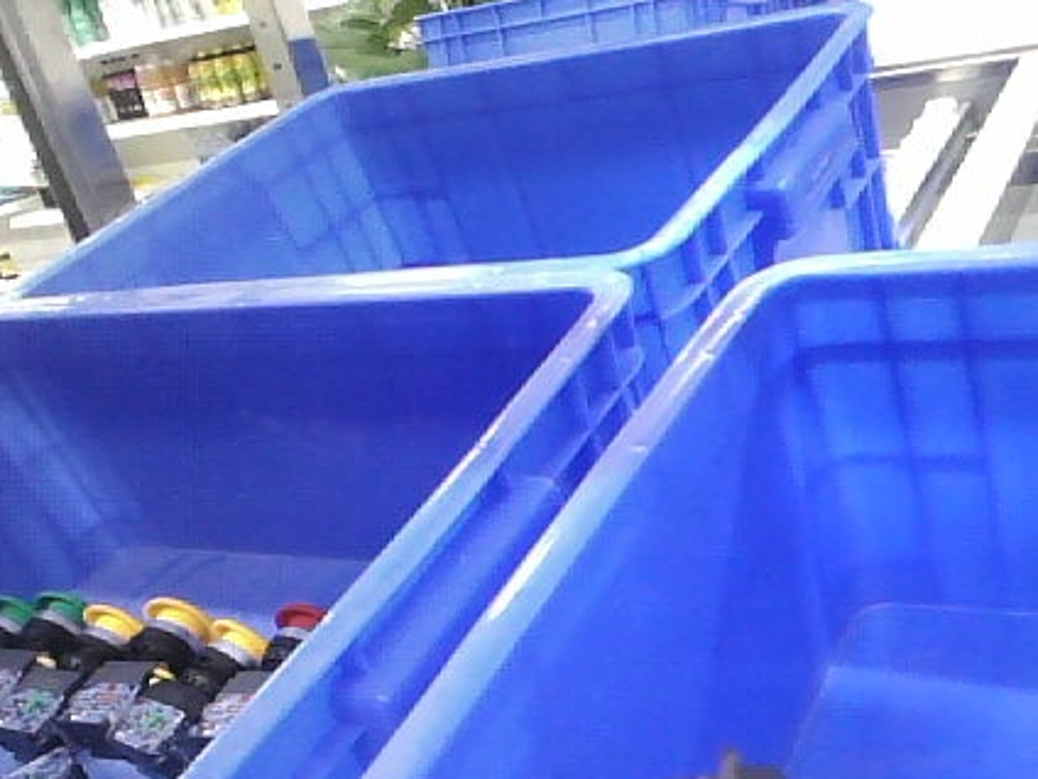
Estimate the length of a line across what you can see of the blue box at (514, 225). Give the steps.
Real span ≈ 46.3 cm
Opposite edges: (124, 288), (881, 166)
Span in the image = √((881 − 124)² + (288 − 166)²) = 767 px
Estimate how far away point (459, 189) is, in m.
0.877
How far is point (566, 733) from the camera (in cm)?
33.1
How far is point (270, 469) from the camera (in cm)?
63.0
